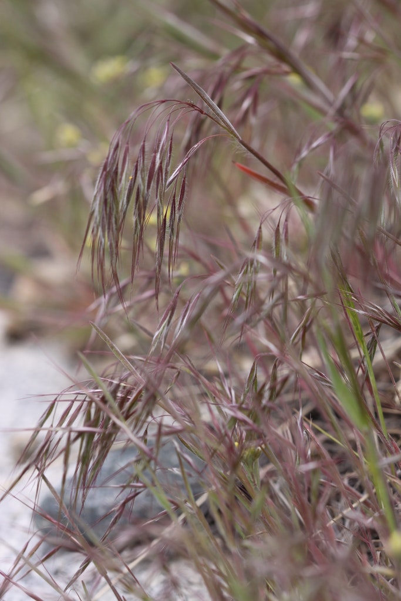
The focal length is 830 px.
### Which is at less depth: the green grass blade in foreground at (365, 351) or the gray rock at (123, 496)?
the green grass blade in foreground

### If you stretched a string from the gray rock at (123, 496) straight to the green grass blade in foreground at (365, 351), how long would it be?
0.112 meters

